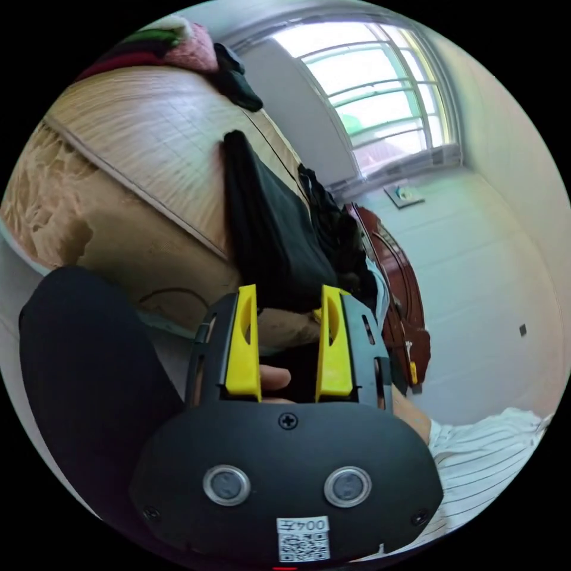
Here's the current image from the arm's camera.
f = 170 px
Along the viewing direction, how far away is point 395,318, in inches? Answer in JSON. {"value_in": 56.2}
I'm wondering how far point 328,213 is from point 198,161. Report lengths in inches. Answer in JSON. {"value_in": 37.6}
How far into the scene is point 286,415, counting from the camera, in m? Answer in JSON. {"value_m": 0.048}
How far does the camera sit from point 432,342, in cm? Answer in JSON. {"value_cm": 130.2}
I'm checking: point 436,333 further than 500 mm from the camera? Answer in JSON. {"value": true}
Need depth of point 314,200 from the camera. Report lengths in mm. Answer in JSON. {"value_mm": 1021}
